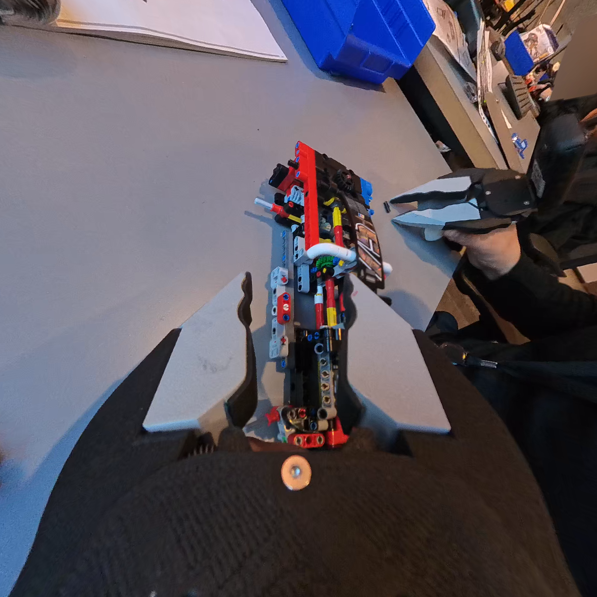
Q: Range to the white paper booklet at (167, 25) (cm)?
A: It's 22.6cm away.
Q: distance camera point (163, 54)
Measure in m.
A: I'd say 0.220m.
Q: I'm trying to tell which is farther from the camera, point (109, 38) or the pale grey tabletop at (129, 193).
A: Point (109, 38) is farther.
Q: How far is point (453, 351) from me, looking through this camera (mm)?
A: Around 338mm.
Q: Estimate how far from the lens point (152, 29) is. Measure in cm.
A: About 21.4cm from the camera.
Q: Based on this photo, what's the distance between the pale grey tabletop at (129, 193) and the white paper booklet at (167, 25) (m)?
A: Straight line: 0.184m.
